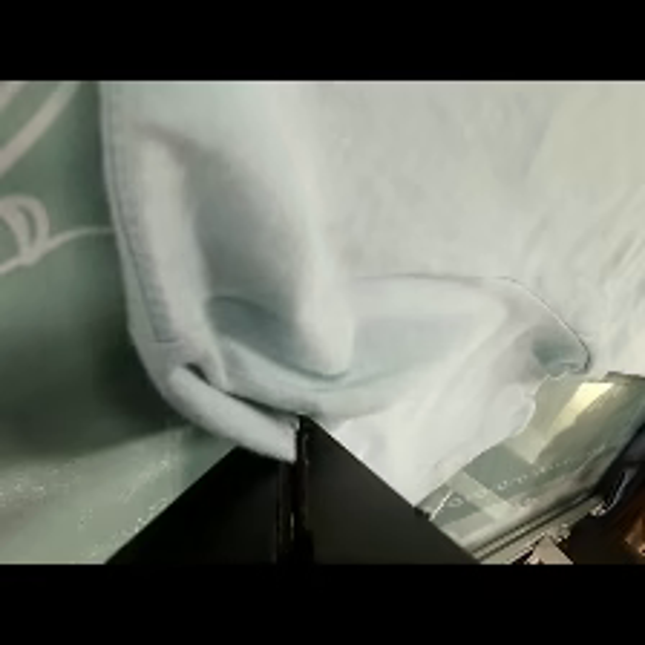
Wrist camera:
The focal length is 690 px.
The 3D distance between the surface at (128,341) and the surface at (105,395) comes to 1.3 centimetres.
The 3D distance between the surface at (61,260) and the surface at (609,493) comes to 74.1 centimetres.
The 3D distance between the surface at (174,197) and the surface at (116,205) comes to 0.9 centimetres.
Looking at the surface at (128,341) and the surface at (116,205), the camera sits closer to the surface at (116,205).
